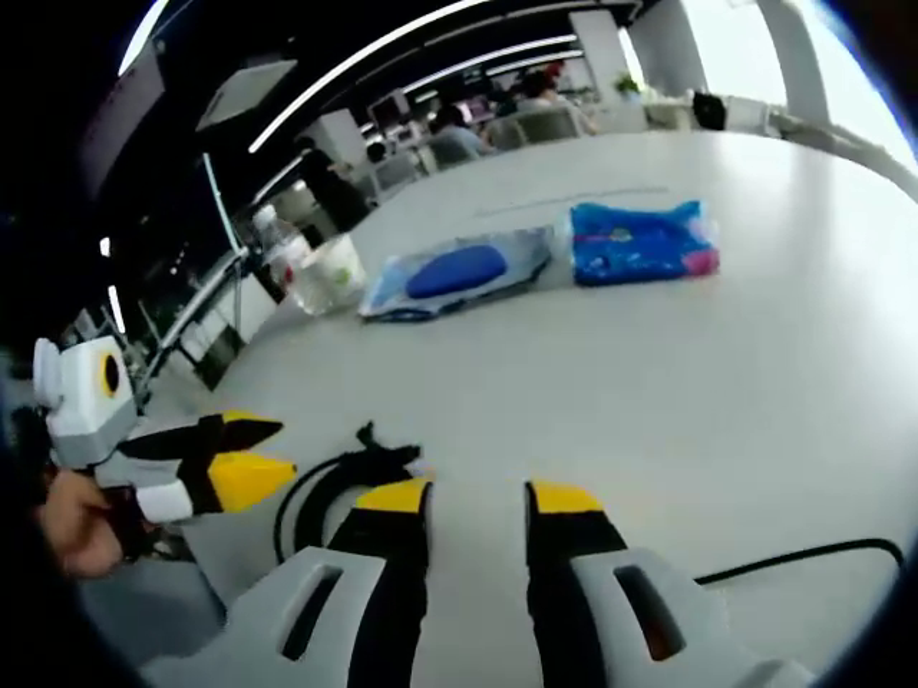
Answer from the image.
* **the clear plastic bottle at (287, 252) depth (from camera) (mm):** 331
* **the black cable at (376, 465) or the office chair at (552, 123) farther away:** office chair
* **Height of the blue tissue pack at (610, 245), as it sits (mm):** 39
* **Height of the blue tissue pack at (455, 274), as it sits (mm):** 19
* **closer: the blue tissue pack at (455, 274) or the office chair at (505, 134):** blue tissue pack
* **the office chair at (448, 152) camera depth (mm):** 1976
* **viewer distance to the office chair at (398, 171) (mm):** 2495
